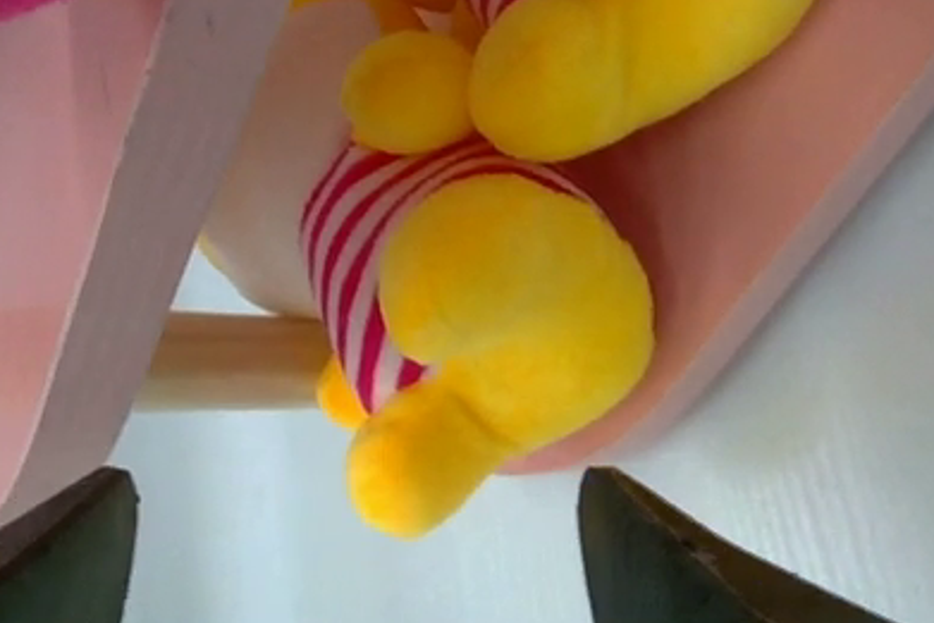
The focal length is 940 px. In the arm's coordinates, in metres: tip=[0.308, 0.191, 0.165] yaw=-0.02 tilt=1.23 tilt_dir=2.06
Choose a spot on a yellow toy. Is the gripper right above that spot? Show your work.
Yellow toy: at (512, 292)
Going straight down, the gripper lands at: (833, 471)
Gap right in the picture ≈ -0.027 m
Gap up in the picture ≈ 0.040 m
Picture right, in the arm's axes = (cos(yaw), sin(yaw)) = (cos(-0.02), sin(-0.02)) = (1.000, -0.020)
Picture up, in the arm's axes = (-sin(yaw), cos(yaw)) = (0.020, 1.000)
Move = gap right × picture right + gap up × picture up = -0.027 × (1.000, -0.020) + 0.040 × (0.020, 1.000) = (-0.026, 0.041) m
Goal = tip + move = (0.308, 0.191) + (-0.026, 0.041) = (0.282, 0.232) m
Distance to move = √((-0.026)² + 0.041²) = 0.049 m
Lined up (within 0.02 m)? 0.049 ≥ 0.02, so no
